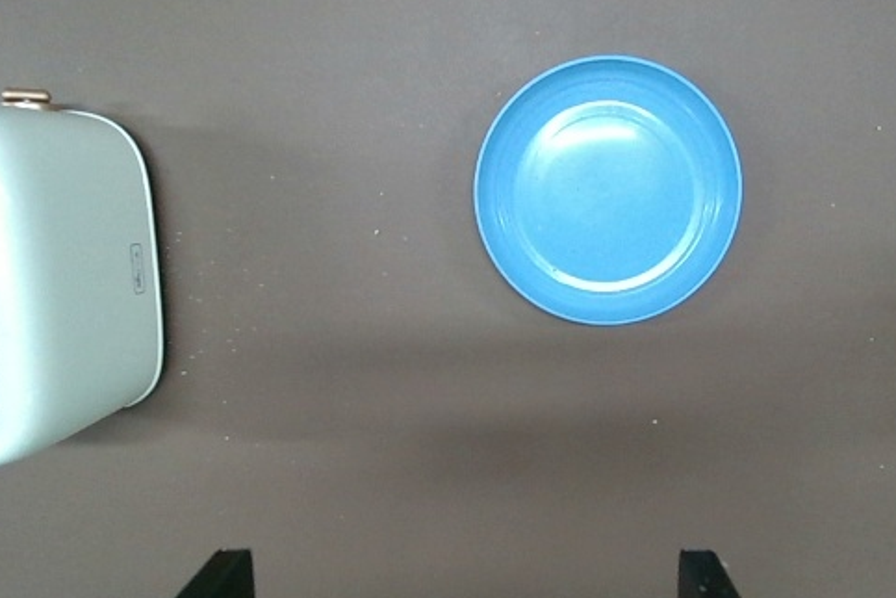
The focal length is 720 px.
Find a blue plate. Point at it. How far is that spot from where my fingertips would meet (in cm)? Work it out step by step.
Where the fingertips would meet: at (469, 564), depth: about 16.4 cm
Blue plate: at (609, 181), depth: about 54.5 cm
Forward = object depth - fingertip depth = 54.5 - 16.4 = 38.1 cm
Right of the fingertips: about 8.2 cm
Down from the fingertips: about -14.6 cm
Total distance = sqrt(forward^2 + right^2 + down^2) = sqrt(38.1^2 + 8.2^2 + (-14.6)^2) = 41.6 cm
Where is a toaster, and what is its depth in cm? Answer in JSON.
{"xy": [39, 340], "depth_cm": 42.8}
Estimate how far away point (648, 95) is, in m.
0.530
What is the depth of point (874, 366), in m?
0.574
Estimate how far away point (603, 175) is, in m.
0.544
